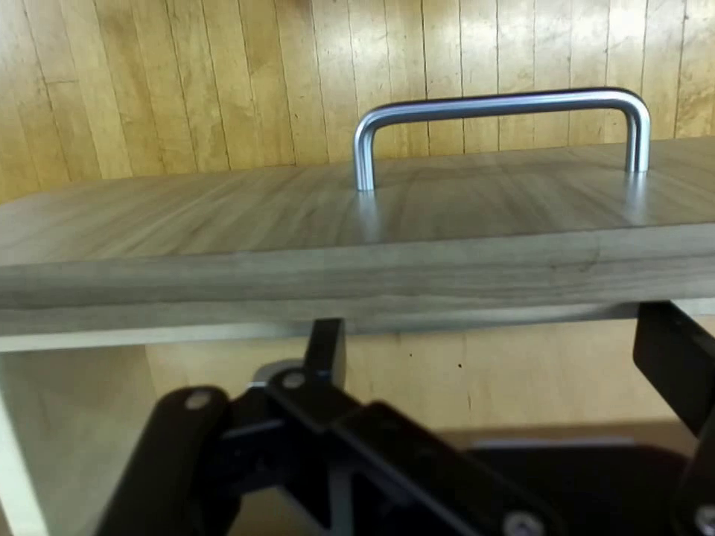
more remote of pixel x=539, y=124 and pixel x=401, y=318 = pixel x=539, y=124
pixel x=170, y=316 distance to camera = 16 cm
direct distance pixel x=539, y=124–pixel x=12, y=30 = 87 cm
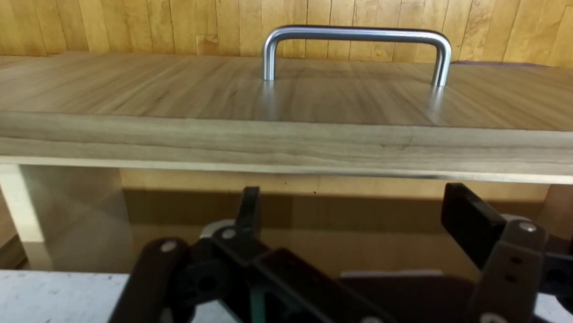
more remote of pixel x=397, y=311 and pixel x=152, y=252 = pixel x=152, y=252
pixel x=562, y=270 distance to camera = 11 cm
direct distance pixel x=307, y=209–pixel x=54, y=284 = 18 cm
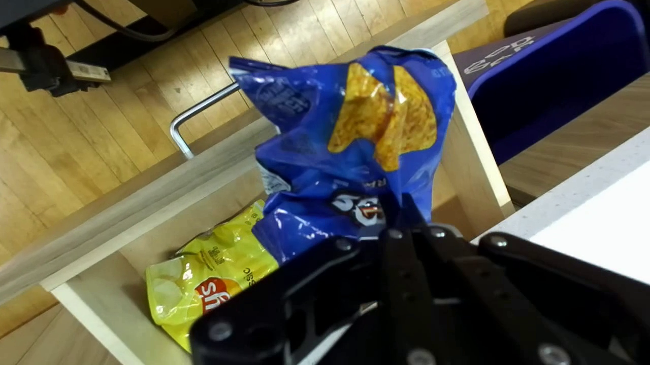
more remote of the blue chip bag seen at x=314, y=167 and the blue bin seen at x=564, y=86 = the blue bin
the yellow chip bag seen at x=218, y=274 distance to camera = 36 cm
direct distance the yellow chip bag seen at x=218, y=274–the blue bin seen at x=564, y=86 = 80 cm
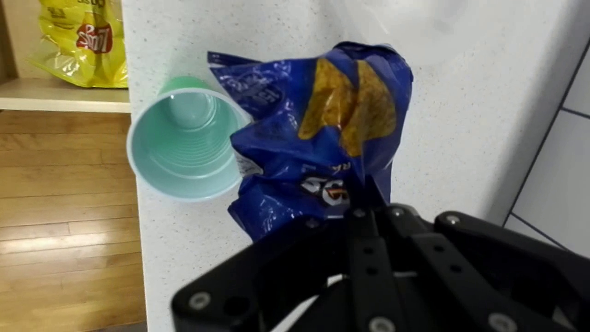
more remote of pixel x=212, y=136 and the crumpled blue chip bag seen at x=318, y=106 = pixel x=212, y=136
the cup seen at x=189, y=139 distance to camera = 34 cm
direct distance the crumpled blue chip bag seen at x=318, y=106–the cup seen at x=189, y=139 = 23 cm
